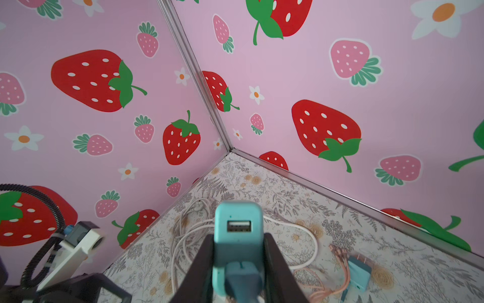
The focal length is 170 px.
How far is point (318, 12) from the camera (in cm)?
30.8
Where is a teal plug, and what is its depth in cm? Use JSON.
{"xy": [239, 216], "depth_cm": 8.7}
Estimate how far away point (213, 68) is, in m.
0.621
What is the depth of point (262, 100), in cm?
54.9
